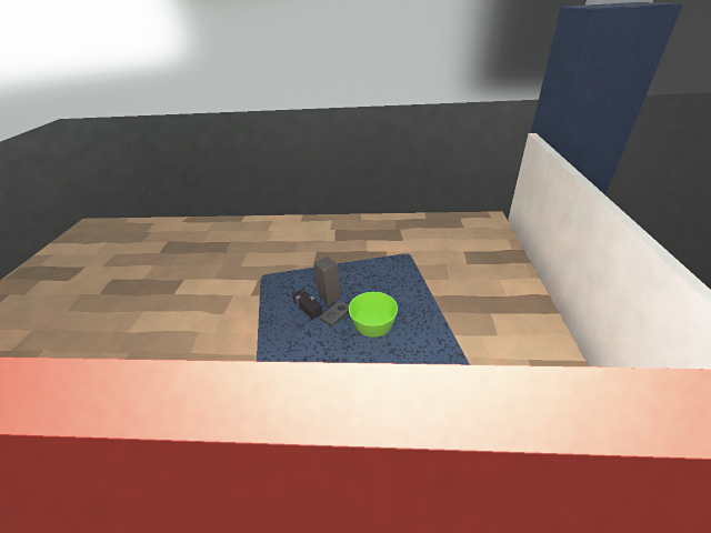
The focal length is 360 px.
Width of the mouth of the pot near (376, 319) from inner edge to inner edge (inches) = 4
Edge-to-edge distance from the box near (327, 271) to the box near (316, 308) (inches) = 1
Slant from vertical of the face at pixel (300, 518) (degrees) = 0
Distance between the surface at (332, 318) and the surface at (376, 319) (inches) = 4
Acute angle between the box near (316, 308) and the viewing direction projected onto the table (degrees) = 38
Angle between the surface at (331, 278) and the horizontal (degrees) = 90
